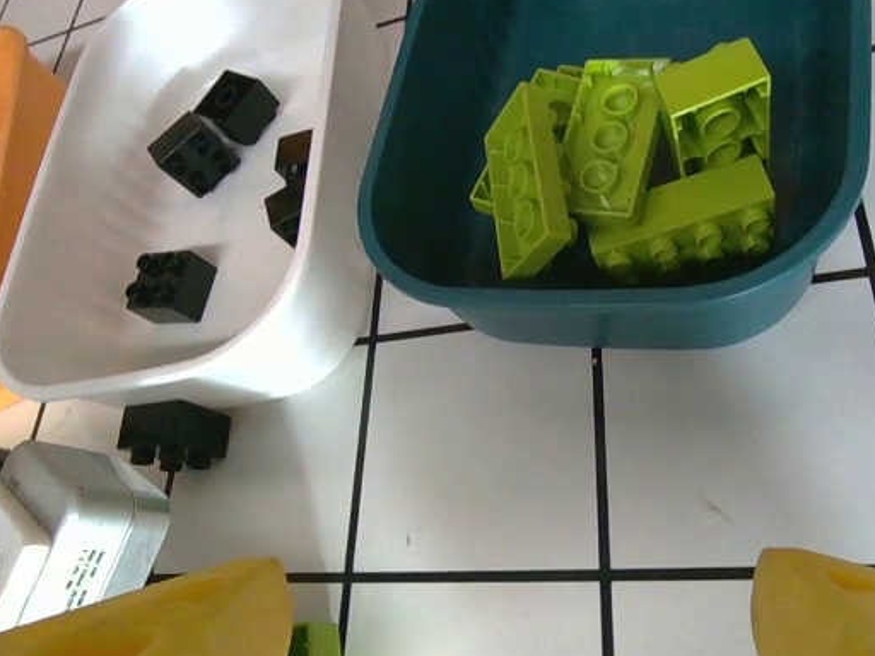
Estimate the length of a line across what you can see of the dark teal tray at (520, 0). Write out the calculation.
Physical span: about 16.2 cm
Opposite edges: (376, 136), (867, 136)
Span in pixels = 867 - 376 = 491 px
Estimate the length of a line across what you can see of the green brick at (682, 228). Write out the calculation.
Physical span: about 6.2 cm
Opposite edges: (595, 258), (773, 199)
Span in pixels = sqrt((773 - 595)^2 + (258 - 199)^2) = 188 px
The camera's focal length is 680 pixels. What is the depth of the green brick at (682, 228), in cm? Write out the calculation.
Depth = focal length * physical span / span in pixels = 680 * 6.2 / 188 = 22.4 cm
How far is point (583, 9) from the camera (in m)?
0.328
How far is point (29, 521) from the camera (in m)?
0.142
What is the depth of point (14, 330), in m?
0.292
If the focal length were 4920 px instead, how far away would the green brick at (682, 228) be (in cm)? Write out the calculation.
Depth = focal length * physical span / span in pixels = 4920 * 6.2 / 188 = 162.3 cm
